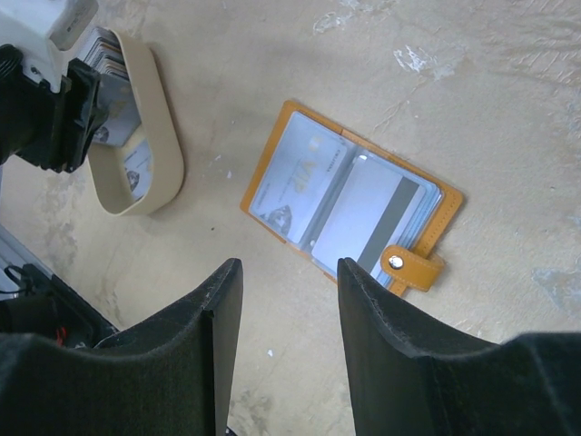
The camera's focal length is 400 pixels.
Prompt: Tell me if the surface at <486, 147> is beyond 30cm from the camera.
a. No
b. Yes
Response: a

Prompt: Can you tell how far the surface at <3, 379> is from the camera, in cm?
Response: 3.2cm

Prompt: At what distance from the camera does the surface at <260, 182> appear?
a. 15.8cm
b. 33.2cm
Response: b

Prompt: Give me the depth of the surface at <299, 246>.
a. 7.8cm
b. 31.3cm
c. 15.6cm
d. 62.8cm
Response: b

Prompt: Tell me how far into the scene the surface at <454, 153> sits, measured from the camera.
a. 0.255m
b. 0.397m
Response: a

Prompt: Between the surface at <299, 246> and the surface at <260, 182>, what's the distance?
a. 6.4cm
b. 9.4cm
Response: a

